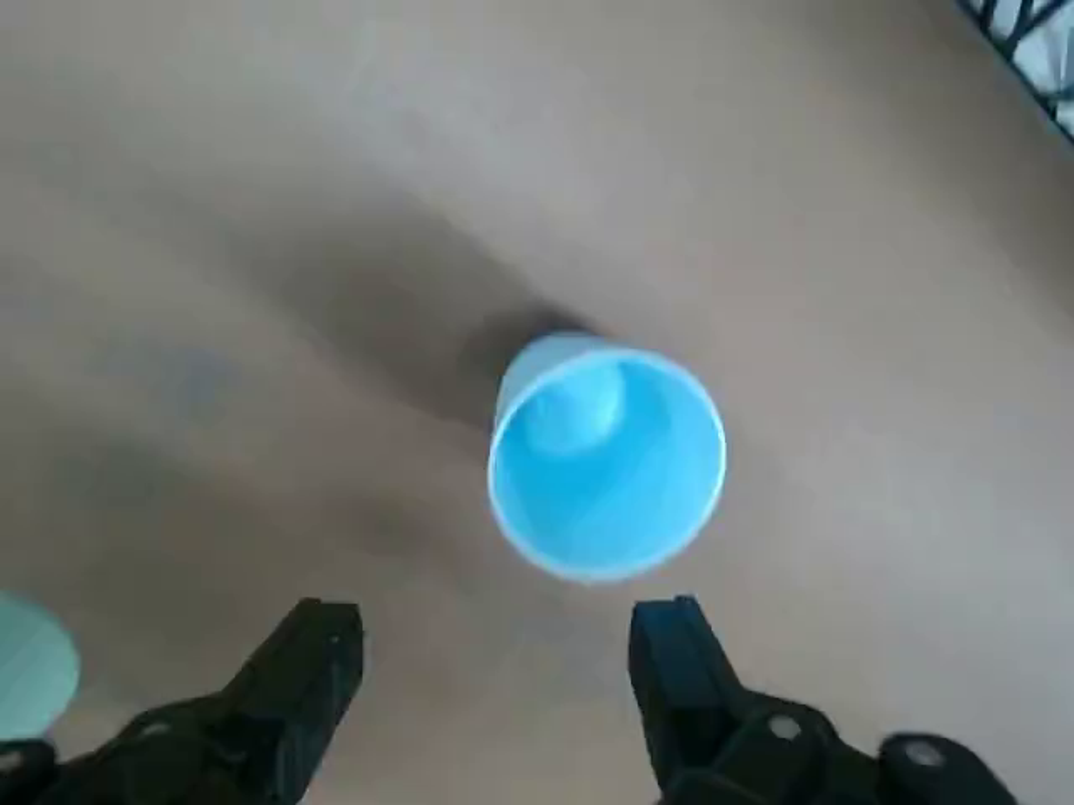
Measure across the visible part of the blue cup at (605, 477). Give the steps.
Actual span ≈ 7.7 cm
Edge pixels: (591, 581), (623, 345)
Span in the image = √((623 - 591)² + (581 - 345)²) = 238 px
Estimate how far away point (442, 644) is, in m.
0.31
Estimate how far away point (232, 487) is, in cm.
27.1
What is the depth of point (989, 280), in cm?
29.3
